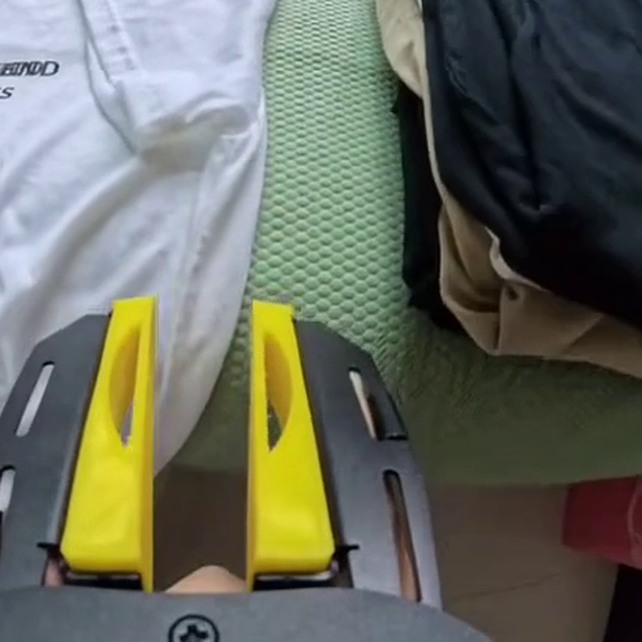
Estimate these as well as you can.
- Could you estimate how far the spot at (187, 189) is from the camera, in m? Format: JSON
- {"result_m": 0.214}
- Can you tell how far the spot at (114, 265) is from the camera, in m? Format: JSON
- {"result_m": 0.196}
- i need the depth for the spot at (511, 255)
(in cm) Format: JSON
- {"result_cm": 15.0}
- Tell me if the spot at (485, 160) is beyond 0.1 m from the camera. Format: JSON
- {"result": true}
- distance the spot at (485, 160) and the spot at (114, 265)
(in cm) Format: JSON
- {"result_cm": 18.0}
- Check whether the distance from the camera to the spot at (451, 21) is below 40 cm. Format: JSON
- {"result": true}
